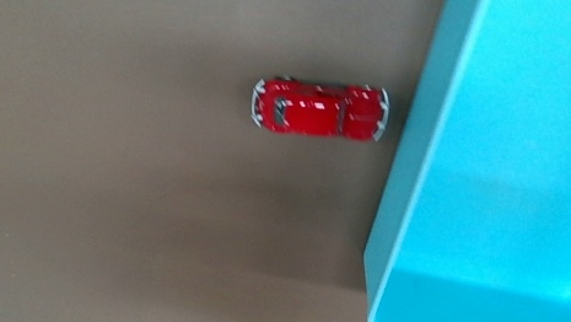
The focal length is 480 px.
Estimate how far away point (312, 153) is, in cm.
44.5
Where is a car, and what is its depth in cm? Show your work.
Location: (319, 112)
Opposite edges: (252, 102), (388, 116)
Size in pixels = √((388 − 252)² + (116 − 102)²) = 137 px
True size ≈ 11.7 cm
Distance = focal length × true size / size in pixels = 480 × 11.7 / 137 = 41.0 cm
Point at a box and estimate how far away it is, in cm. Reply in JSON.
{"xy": [490, 212], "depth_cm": 45.5}
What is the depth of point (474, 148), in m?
0.432
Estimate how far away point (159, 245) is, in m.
0.495
